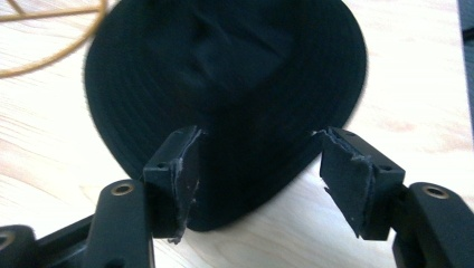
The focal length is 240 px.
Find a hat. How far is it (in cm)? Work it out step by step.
Location: (244, 68)
Endpoints: (92, 115), (349, 115)
Size in the image = 349 - 92 = 257 px
Actual size ≈ 20.1 cm
Distance = focal length · actual size / size in the image = 240 · 20.1 / 257 = 18.8 cm
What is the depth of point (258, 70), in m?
0.194
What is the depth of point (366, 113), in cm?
19.6
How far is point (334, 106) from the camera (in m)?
0.191
